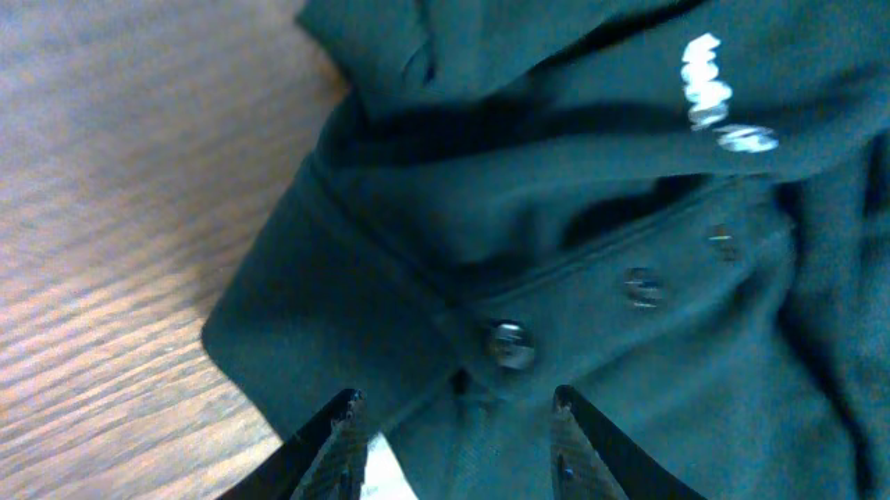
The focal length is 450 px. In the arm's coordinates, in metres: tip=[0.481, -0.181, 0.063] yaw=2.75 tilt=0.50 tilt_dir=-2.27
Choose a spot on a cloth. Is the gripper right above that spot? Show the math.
Cloth: pixel (594, 172)
Going straight down, the gripper lands at: (428, 378)
Gap right in the image ≈ 0.050 m
Gap up in the image ≈ 0.059 m
Image right, in the arm's axes = (cos(yaw), sin(yaw)) = (cos(2.75), sin(2.75)) = (-0.924, 0.382)
Image up, in the arm's axes = (-sin(yaw), cos(yaw)) = (-0.382, -0.924)
Move = gap right * image right + gap up * image up = 0.050 * (-0.924, 0.382) + 0.059 * (-0.382, -0.924) = (-0.069, -0.035) m
New position = tip + move = (0.481, -0.181) + (-0.069, -0.035) = (0.412, -0.216) m
Distance to move = sqrt((-0.069)^2 + (-0.035)^2) = 0.077 m
Lined up (within 0.02 m)? 0.077 >= 0.02, so no
